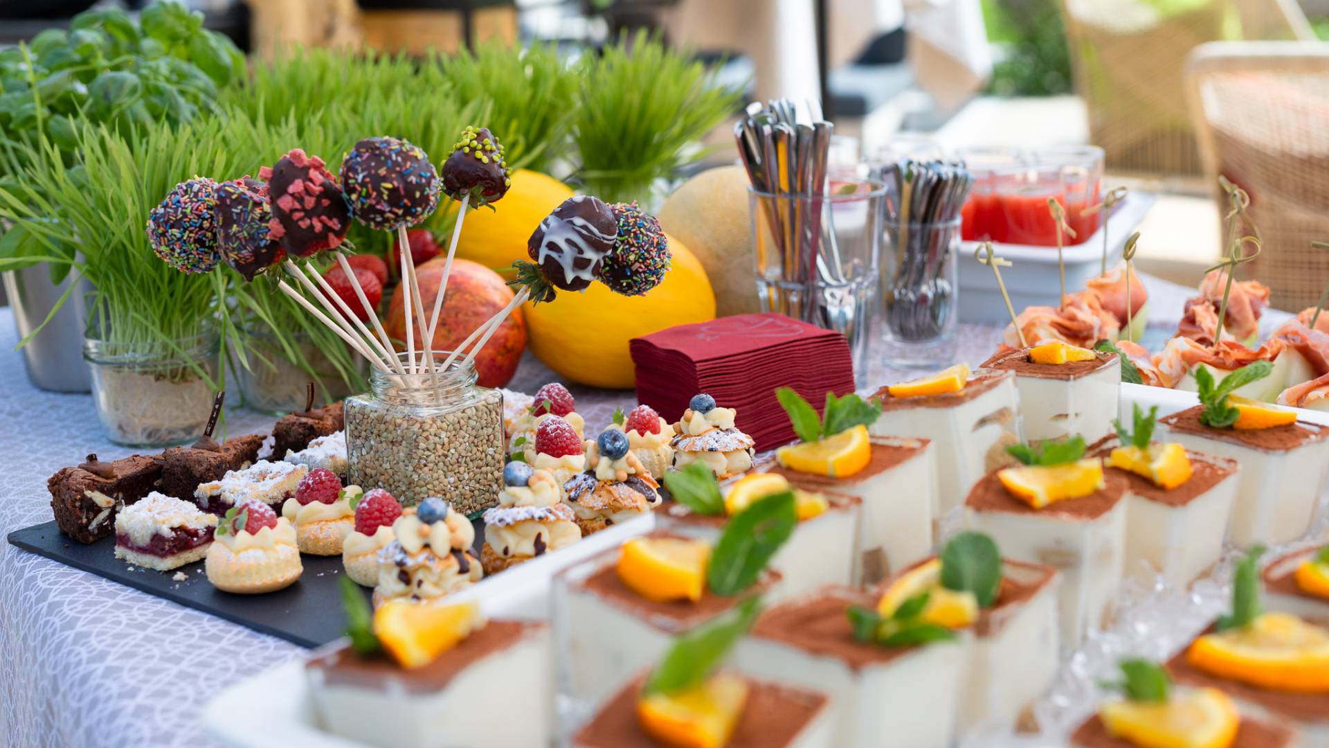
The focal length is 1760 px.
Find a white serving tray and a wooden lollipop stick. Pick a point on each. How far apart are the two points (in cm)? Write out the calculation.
White serving tray: at (1042, 266), depth: about 133.7 cm
Wooden lollipop stick: at (447, 266), depth: about 97.9 cm
Gap in the image plane: about 40.9 cm
Depth gap = 133.7 - 97.9 = 35.8 cm
Straight-line distance = sqrt(gap in the image plane^2 + depth gap^2) = sqrt(40.9^2 + 35.8^2) = 54.4 cm
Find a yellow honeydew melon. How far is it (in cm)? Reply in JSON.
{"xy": [615, 323], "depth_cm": 120.3}
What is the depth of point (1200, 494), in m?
0.804
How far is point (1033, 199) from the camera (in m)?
1.374
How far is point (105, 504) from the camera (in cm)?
95.6
